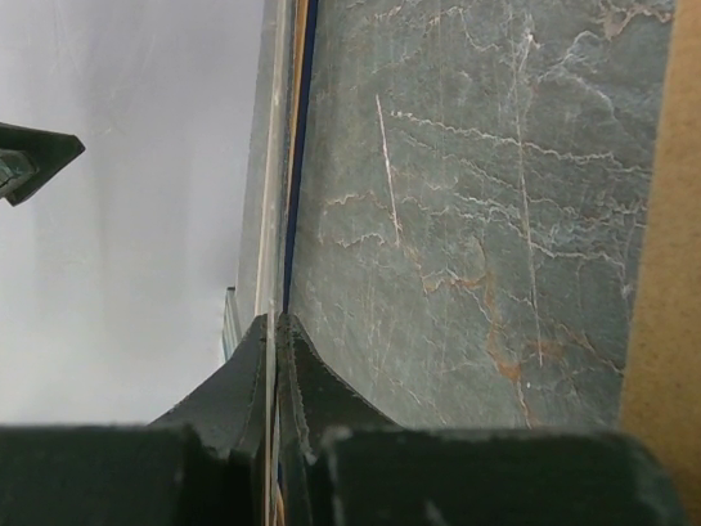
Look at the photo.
the surface at (x=443, y=287) distance from lens ... 18.4cm
the surface at (x=198, y=332) vs the surface at (x=383, y=228) farther ... the surface at (x=198, y=332)
camera distance difference the surface at (x=309, y=270) vs the surface at (x=398, y=255) ... 12.5cm
depth to the surface at (x=459, y=97) ... 17.6cm
est. distance the surface at (x=383, y=228) to the surface at (x=443, y=287) ... 5.5cm
